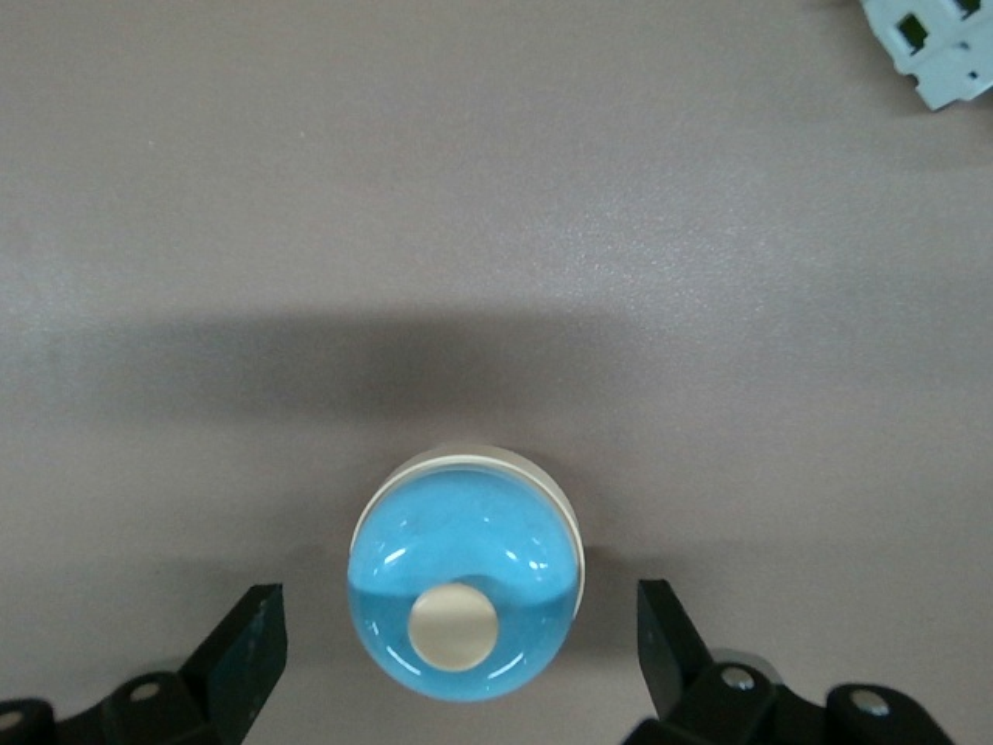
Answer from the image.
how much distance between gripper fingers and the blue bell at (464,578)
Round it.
Roughly 3 cm.
